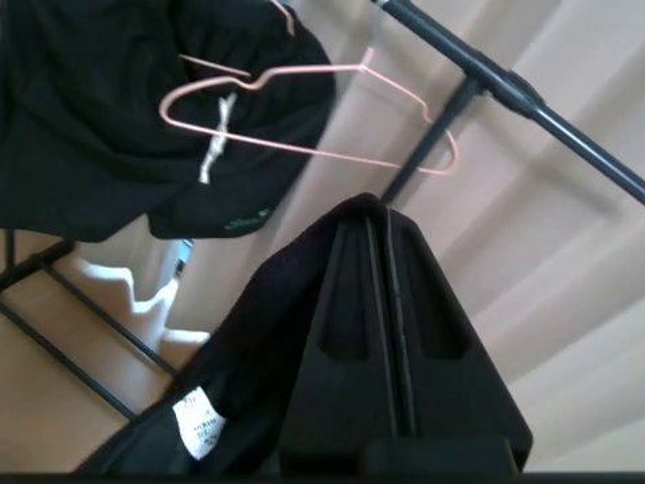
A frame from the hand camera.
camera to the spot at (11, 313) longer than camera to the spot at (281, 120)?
yep
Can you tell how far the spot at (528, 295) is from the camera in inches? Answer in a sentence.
Relative to the camera, the spot at (528, 295) sits at a depth of 29.6 in.
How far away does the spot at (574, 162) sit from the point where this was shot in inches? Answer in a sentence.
Measured from the camera, the spot at (574, 162) is 25.4 in away.
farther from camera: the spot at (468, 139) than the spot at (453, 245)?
nope
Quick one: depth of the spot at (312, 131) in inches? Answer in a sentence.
The camera is separated from the spot at (312, 131) by 30.1 in.
